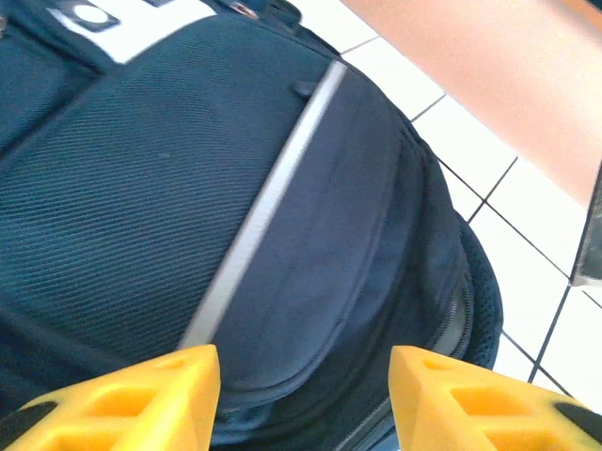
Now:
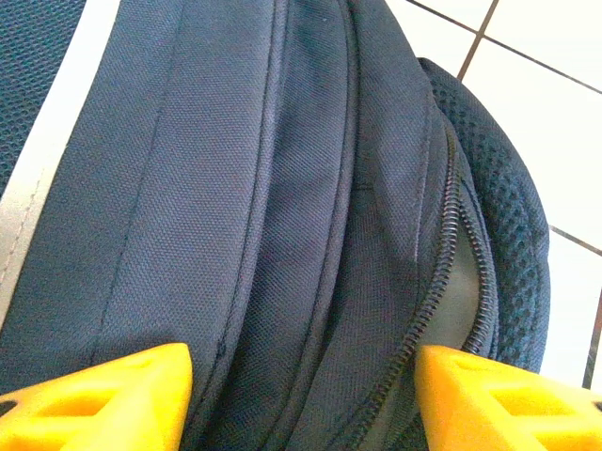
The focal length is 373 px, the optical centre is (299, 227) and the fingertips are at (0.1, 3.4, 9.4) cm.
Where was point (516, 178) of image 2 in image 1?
[492, 289]
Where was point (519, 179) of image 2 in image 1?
[494, 290]
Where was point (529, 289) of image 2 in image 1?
[486, 345]
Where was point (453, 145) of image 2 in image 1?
[464, 260]
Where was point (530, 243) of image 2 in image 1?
[492, 323]
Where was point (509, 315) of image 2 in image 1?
[474, 357]
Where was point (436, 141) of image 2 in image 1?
[457, 253]
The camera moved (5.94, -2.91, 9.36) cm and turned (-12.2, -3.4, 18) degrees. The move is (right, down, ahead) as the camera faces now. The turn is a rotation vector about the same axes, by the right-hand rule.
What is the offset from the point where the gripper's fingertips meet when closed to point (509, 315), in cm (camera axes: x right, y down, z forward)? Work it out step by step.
Match in image 1: (474, 357)
Lens distortion: small
Corrected for the turn = (474, 357) rotated by (12.2, 3.4, -18) degrees = (515, 214)
Disparity in y = 214 - 315 = -101 px
Pixels from centre = 214 - 227 = -13 px
Depth = (focal length * move down - pixels from centre * move ahead) / disparity = (373 * (-2.91) - (-13) * 9.36) / (-101) = (-1085.43 - (-121.68)) / (-101) = -963.75 / (-101) = 9.5 cm
Right of the camera = (x - centre x) * depth / focal length = (509 - 299) * 9.5 / 373 = 5.3 cm
Down from the camera = (y - centre y) * depth / focal length = (315 - 227) * 9.5 / 373 = 2.2 cm
Offset = (right, down, depth) - fingertips = (5.3, 2.2, 9.5) - (0.1, 3.4, 9.4) = (5.2, -1.2, 0.1) cm
Between the fingers? no
